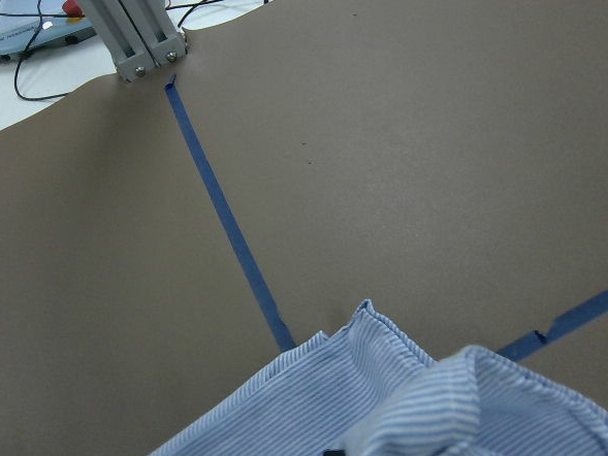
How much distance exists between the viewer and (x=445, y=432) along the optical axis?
17.2cm

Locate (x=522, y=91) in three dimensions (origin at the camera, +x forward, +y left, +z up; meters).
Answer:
(0.353, -0.163, 0.102)

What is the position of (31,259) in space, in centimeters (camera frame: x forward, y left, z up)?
(37.1, 21.0, -2.4)

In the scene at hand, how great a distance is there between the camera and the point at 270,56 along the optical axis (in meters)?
0.44

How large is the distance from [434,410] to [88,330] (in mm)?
247

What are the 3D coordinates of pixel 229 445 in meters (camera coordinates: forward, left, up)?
(0.260, 0.040, -0.117)

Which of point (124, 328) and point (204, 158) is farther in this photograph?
point (204, 158)

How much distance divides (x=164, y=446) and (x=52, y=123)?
333 millimetres

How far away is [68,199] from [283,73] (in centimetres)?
21.1

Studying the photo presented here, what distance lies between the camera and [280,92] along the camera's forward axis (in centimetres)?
41.0

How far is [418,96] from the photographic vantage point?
37.3 cm

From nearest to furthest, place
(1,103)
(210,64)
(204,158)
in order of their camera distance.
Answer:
1. (204,158)
2. (210,64)
3. (1,103)

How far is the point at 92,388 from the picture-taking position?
303 millimetres

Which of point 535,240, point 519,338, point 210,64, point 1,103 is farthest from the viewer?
point 1,103

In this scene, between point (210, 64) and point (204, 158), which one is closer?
point (204, 158)

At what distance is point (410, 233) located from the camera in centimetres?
31.1

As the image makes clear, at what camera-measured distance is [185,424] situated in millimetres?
278

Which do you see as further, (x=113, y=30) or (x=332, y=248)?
(x=113, y=30)

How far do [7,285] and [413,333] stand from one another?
0.30 meters

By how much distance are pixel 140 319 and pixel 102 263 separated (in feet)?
0.20

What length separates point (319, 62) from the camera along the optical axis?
0.42 metres

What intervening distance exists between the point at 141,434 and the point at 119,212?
172 mm

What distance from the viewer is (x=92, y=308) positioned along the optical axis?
336 mm
